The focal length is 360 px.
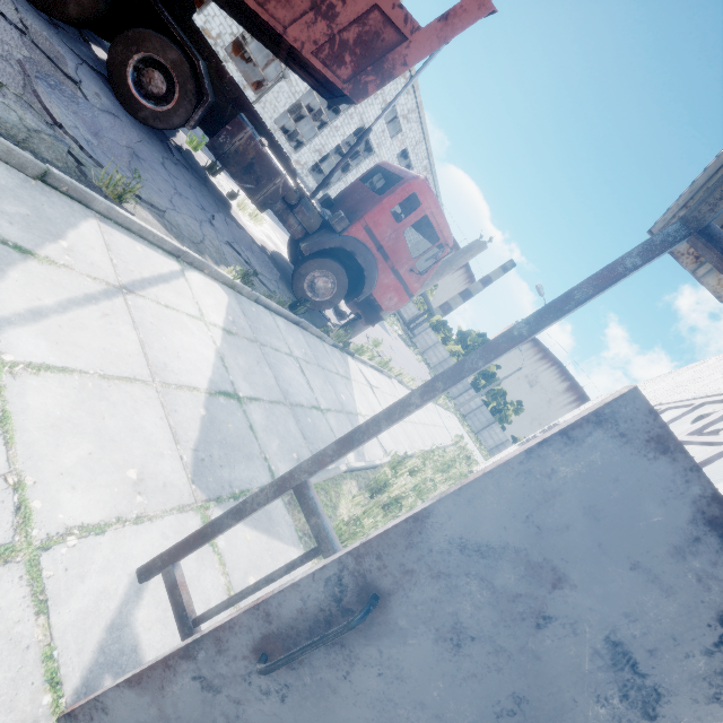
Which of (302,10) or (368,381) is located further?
(368,381)

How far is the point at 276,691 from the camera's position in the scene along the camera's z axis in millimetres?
1092

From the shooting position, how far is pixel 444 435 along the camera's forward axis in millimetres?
18641

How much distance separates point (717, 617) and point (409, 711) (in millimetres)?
805

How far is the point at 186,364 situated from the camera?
3.33 m

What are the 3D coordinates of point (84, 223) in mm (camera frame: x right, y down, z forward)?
(-2492, -1243, 3248)

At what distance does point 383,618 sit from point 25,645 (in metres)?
1.45

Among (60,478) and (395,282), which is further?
(395,282)

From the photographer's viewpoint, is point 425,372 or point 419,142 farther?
point 425,372

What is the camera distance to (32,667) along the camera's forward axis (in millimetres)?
1376

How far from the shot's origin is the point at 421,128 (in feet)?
93.8

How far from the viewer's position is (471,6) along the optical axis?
5840mm

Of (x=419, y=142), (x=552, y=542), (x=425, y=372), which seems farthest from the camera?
(x=425, y=372)

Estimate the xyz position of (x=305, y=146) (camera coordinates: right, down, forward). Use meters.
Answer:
(-3.86, -14.86, 24.97)

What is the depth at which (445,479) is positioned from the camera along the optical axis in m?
10.0

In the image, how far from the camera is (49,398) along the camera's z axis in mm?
2039

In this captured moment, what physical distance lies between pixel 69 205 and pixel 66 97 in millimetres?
2224

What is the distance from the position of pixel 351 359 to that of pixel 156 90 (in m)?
6.60

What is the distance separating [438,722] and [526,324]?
1.32m

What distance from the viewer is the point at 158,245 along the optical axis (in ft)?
13.6

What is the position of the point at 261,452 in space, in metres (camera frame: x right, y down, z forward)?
(-0.98, 0.89, 3.53)

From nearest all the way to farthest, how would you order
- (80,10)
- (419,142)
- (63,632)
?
(63,632), (80,10), (419,142)

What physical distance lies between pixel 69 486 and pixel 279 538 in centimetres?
165
